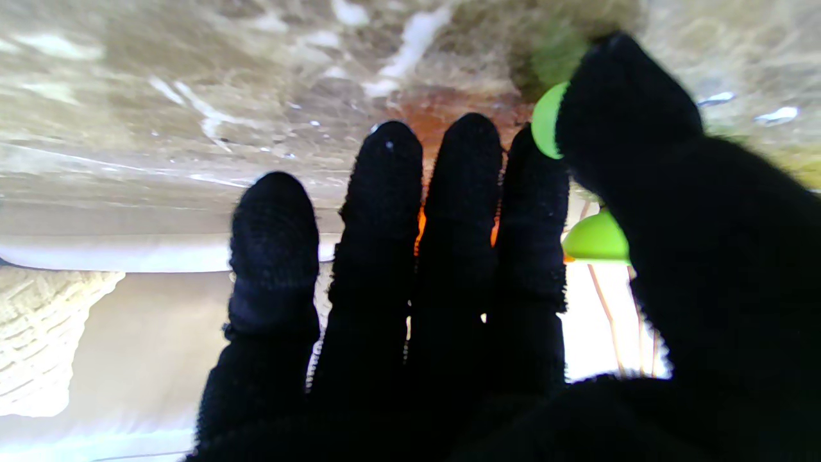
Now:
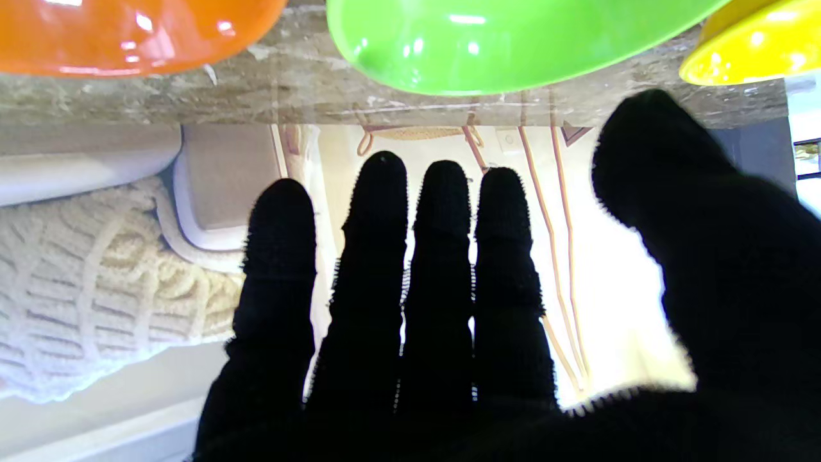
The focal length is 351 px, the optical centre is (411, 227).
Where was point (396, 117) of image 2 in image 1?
hidden
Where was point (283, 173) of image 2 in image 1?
hidden
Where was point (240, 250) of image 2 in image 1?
hidden
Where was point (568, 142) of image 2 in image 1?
hidden
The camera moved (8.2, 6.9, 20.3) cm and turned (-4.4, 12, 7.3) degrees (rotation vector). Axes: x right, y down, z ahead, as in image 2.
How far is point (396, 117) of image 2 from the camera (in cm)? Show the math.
In image 1: hidden, so can't triangulate
Depth ≈ 40.2 cm
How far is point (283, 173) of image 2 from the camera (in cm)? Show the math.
In image 1: hidden, so can't triangulate
Depth ≈ 37.7 cm
